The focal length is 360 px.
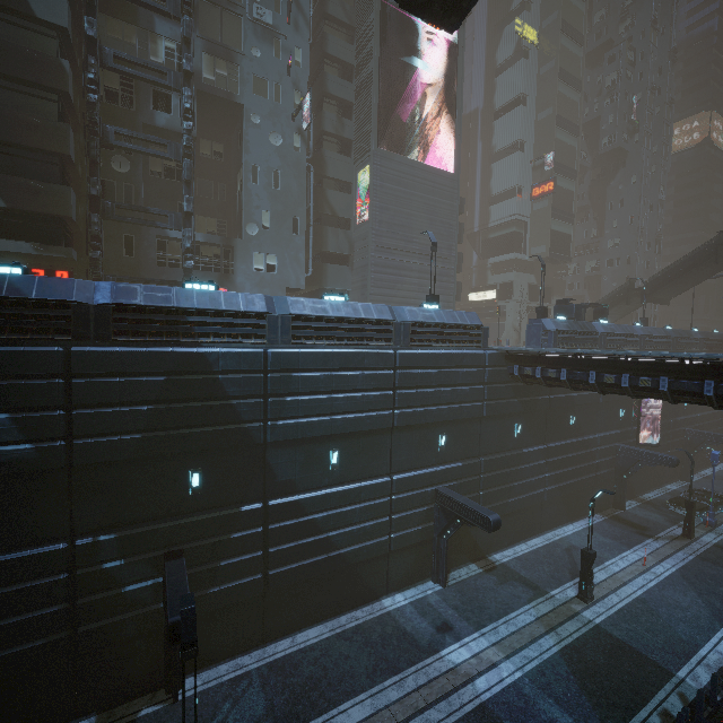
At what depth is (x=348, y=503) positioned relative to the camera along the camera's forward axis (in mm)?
15930

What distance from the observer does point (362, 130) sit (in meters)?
29.3

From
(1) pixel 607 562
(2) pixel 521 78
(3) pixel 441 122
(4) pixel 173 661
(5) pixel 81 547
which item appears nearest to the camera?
(5) pixel 81 547

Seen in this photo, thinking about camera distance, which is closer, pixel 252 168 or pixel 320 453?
pixel 320 453

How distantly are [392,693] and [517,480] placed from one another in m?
13.3

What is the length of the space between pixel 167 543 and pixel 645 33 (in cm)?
8382

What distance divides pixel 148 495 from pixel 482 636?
14531 mm

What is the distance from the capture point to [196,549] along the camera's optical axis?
1289 cm

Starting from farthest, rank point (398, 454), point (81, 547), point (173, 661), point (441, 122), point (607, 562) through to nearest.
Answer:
point (441, 122)
point (607, 562)
point (398, 454)
point (173, 661)
point (81, 547)

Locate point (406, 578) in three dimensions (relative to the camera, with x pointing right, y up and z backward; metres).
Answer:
(2.24, -10.89, -18.11)

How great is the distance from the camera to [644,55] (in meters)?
53.5

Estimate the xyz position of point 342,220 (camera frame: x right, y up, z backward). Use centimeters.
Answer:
(-160, 1205, -3097)

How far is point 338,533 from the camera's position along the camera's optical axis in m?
15.8

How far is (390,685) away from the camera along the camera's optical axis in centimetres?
1300

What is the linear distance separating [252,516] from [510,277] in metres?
47.5

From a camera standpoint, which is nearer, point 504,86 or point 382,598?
point 382,598

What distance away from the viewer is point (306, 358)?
1455cm

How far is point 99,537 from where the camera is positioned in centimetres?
1150

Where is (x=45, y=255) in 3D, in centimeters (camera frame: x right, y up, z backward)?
(-1561, 522, -1788)

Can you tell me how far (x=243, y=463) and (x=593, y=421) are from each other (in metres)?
24.4

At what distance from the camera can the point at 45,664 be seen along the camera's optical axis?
36.5 ft

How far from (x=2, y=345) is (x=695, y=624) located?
2866 centimetres

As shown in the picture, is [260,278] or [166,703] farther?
[260,278]
